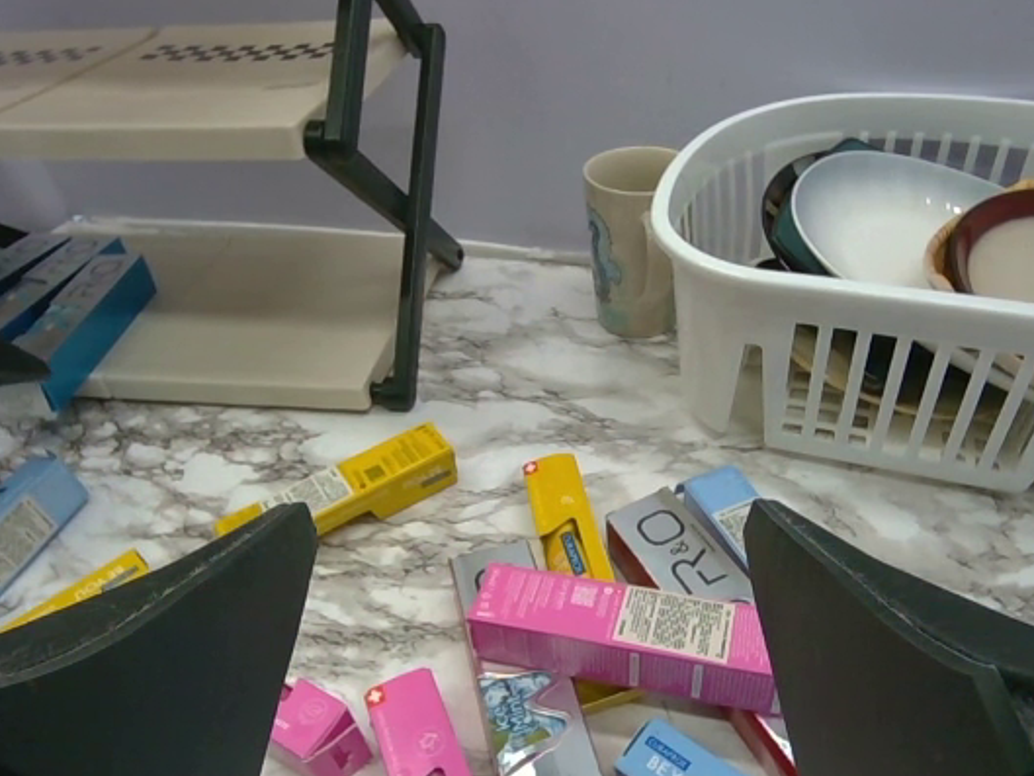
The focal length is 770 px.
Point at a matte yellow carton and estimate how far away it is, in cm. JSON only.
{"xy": [409, 468], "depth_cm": 51.8}
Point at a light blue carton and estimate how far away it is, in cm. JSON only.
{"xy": [40, 497], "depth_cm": 52.0}
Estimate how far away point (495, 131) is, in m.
0.74
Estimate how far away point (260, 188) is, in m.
0.85
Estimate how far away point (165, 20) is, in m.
0.75
